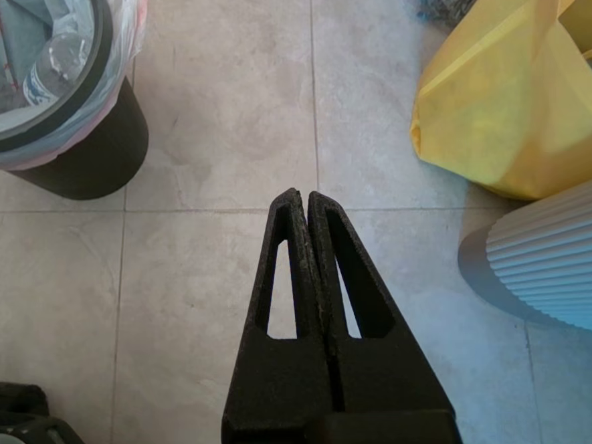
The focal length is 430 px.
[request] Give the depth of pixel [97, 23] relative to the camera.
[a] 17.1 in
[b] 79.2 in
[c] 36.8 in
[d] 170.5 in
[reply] a
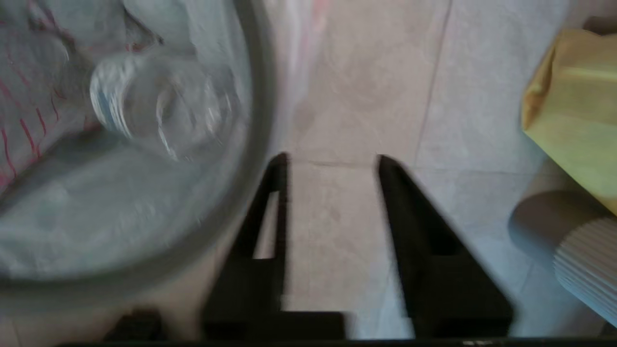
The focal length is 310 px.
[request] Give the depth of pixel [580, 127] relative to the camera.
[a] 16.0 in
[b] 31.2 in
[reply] a
